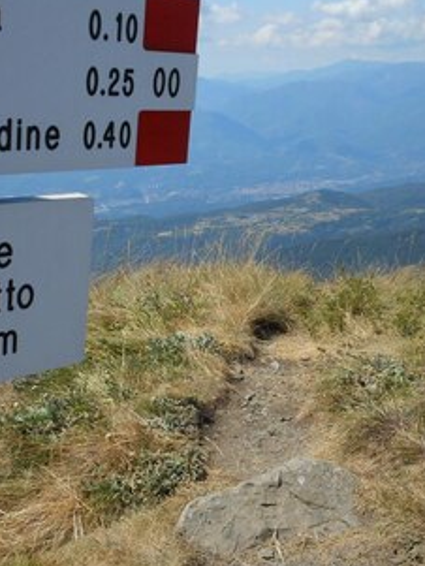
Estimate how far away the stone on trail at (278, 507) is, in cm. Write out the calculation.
Endpoints: (176, 528), (355, 486)
True size ~ 29.5 cm
Size in the image = sqrt((355 - 176)**2 + (528 - 486)**2) = 184 px
Focal length ~ 890 px
Depth = focal length * true size / size in the image = 890 * 29.5 / 184 = 142.7 cm
